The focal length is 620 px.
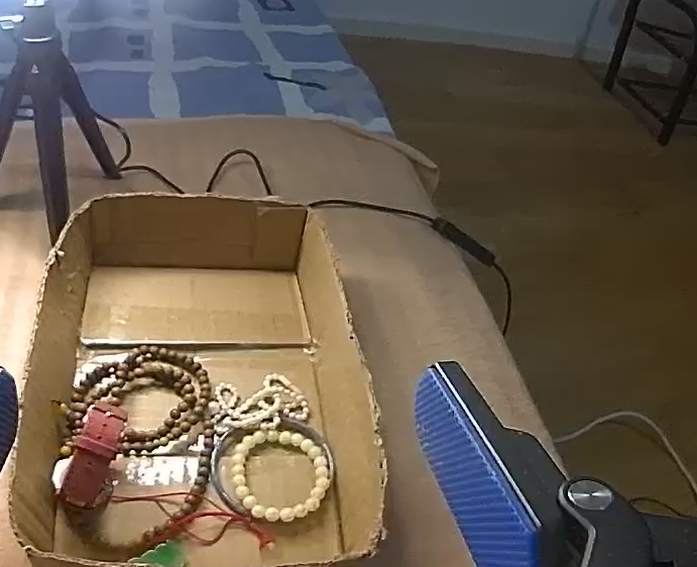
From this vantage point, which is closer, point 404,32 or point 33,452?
point 33,452

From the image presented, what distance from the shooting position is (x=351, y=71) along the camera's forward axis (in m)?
0.794

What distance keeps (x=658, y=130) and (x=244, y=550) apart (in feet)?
5.814

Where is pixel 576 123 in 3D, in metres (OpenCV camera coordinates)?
(0.634, -0.407, 1.572)

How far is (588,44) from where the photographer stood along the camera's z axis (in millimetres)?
1957

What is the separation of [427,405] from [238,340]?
301 millimetres

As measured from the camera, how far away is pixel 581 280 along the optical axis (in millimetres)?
1085

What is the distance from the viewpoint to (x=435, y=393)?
118 millimetres

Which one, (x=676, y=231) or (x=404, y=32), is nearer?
(x=676, y=231)

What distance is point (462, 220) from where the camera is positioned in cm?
115.8

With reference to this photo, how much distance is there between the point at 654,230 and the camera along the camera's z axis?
125.9 cm

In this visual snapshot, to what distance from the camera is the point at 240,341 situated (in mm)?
409

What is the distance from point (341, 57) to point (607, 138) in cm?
101.0

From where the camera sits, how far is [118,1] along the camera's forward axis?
87.3 centimetres

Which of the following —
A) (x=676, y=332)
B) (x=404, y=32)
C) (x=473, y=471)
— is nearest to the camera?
(x=473, y=471)

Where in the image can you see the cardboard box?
(356, 330)

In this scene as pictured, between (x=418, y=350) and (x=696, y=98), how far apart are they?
1.970 meters

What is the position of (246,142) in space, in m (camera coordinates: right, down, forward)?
(-0.100, -0.139, 0.599)
